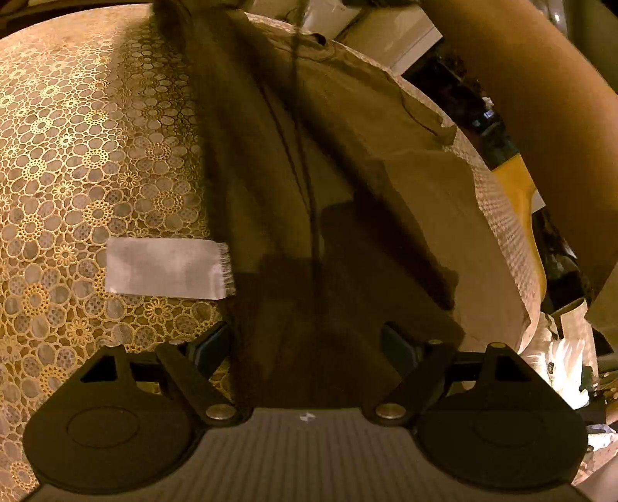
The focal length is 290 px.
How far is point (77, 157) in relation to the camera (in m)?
0.139

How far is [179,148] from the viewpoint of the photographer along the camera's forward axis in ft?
0.612

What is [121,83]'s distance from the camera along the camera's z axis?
177mm

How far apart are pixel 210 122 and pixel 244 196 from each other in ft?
0.249

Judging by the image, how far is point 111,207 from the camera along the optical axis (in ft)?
0.472

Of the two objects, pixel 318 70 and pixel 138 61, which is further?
pixel 318 70

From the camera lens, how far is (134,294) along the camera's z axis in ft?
0.447

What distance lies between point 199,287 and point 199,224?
0.135 feet

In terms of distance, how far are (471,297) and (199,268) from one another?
1.031 feet

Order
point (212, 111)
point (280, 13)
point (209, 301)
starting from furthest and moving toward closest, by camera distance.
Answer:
point (280, 13) → point (212, 111) → point (209, 301)

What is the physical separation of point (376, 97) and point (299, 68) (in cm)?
15.6

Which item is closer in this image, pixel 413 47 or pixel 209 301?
pixel 209 301

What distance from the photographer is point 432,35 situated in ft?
3.814

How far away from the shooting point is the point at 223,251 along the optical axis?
6.87 inches

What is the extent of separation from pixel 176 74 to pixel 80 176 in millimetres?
145

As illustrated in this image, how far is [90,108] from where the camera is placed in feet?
0.505

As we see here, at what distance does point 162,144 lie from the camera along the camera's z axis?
18.0 centimetres

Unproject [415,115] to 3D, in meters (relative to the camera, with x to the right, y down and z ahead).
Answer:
(0.206, -0.273, 0.475)

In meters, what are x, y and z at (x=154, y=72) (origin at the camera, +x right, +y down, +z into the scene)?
(-0.140, -0.174, 0.201)

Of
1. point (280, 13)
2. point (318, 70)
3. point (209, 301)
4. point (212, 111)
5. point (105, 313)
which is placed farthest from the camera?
point (280, 13)

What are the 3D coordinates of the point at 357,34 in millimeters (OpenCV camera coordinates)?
(331, -1436, 1428)

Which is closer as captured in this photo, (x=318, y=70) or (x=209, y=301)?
(x=209, y=301)

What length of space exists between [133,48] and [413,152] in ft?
1.255
